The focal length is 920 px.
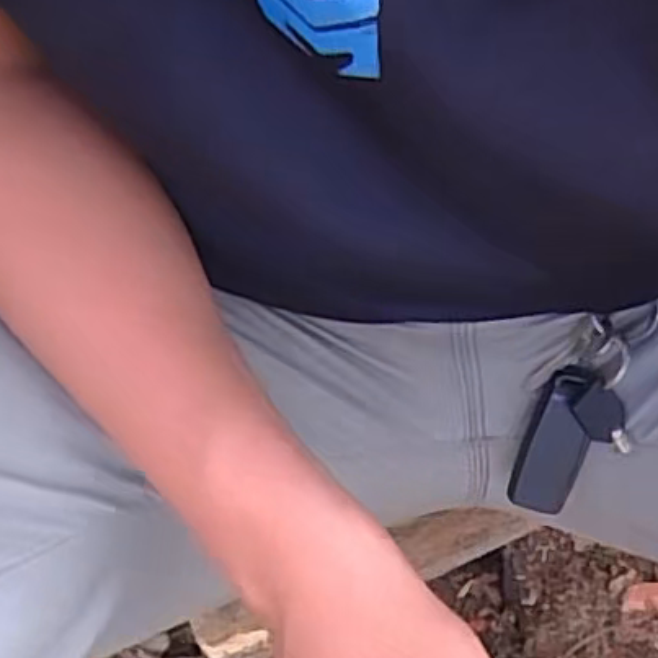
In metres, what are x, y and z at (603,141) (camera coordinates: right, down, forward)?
(0.070, -0.048, 0.235)

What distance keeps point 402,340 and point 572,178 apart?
0.187 m

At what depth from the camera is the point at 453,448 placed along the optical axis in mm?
447

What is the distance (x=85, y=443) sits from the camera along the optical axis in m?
0.362

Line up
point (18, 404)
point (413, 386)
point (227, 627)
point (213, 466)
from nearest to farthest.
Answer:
point (213, 466) → point (18, 404) → point (413, 386) → point (227, 627)

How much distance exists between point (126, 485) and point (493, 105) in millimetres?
216

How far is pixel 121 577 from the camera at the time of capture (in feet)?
1.246

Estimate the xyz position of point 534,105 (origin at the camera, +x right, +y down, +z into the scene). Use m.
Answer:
(0.053, -0.057, 0.236)

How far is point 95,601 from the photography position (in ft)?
1.227

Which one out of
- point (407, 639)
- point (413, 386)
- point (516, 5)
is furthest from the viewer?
point (413, 386)

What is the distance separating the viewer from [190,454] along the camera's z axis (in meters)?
0.313

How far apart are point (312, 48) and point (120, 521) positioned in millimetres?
210

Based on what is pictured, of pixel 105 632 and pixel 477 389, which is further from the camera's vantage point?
pixel 477 389

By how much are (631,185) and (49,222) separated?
0.199 meters

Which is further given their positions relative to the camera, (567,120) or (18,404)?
(18,404)

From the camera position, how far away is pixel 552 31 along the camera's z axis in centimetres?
22.0

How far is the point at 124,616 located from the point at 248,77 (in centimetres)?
24.0

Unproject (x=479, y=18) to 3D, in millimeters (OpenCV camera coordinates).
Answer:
(36, -75, 225)

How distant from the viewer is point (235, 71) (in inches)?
10.31

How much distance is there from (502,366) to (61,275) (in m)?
0.205

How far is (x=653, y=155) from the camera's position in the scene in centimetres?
23.1

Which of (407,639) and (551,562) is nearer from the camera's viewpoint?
(407,639)

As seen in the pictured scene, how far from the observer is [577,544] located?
2.363 feet
